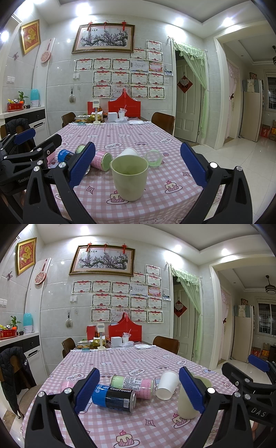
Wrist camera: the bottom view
The blue-black CoolTowel can at (x=114, y=398) — depth?
A. 0.15m
B. 0.23m
B.
Please report the distance between the lens and the white paper cup at (x=167, y=386).
A. 0.29m
B. 0.14m
A.
Let me check the distance from the blue-black CoolTowel can at (x=114, y=398) to the red bag at (x=125, y=329).
A. 1.08m
B. 1.76m
A.
Please report the distance between the lens and the pink-green can at (x=132, y=384).
A. 0.29m
B. 0.58m
C. 0.08m
D. 0.15m
A.
How far off is the surface at (x=175, y=371) from whoever took this picture?
A. 1.68m
B. 0.50m
C. 1.12m
D. 0.75m
B.
What distance separates the red bag at (x=125, y=329) from the camera?
A. 0.20m
B. 0.68m
C. 1.27m
D. 0.37m
C.
What's the camera's distance to the surface at (x=132, y=281)?
A. 3.03m
B. 0.66m
C. 1.42m
C.
